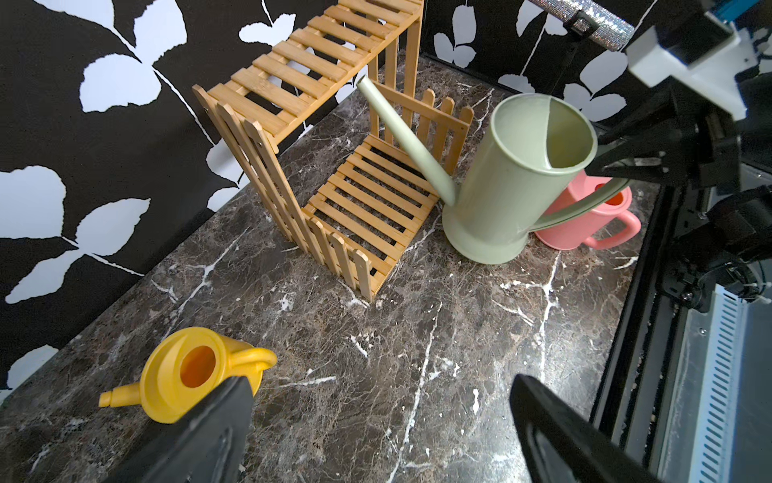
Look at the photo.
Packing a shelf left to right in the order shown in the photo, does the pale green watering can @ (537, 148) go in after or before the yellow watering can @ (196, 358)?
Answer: after
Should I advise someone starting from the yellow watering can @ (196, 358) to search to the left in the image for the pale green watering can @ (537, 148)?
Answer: no
